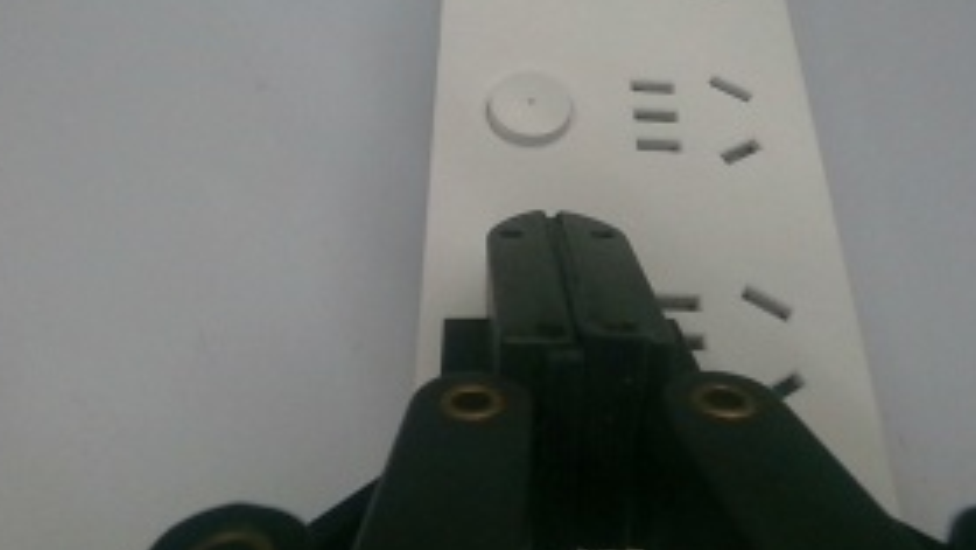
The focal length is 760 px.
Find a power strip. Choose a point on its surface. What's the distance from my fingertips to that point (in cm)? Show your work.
Where the fingertips would meet: at (524, 278), depth: about 11.2 cm
Power strip: at (620, 110), depth: about 13.2 cm
Ahead = object depth - fingertip depth = 13.2 - 11.2 = 2.0 cm
Right of the fingertips: about 1.8 cm
Down from the fingertips: about -2.8 cm
Straight-line distance = sqrt(ahead^2 + right^2 + down^2) = sqrt(2.0^2 + 1.8^2 + (-2.8)^2) = 3.9 cm
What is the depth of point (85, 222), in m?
0.15
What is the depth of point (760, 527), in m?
0.06
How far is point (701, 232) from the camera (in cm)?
12.1
